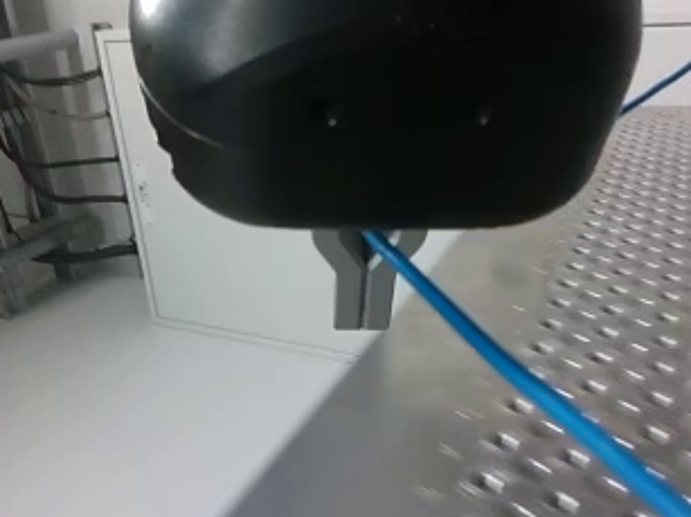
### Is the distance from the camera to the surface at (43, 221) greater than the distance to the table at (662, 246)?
yes

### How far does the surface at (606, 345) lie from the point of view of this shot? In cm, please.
about 26.1 centimeters

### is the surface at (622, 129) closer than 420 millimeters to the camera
no

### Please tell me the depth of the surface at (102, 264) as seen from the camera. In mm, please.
about 2001 millimeters

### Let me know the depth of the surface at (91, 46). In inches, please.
about 67.7 inches

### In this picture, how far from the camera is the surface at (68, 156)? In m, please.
about 1.838 meters

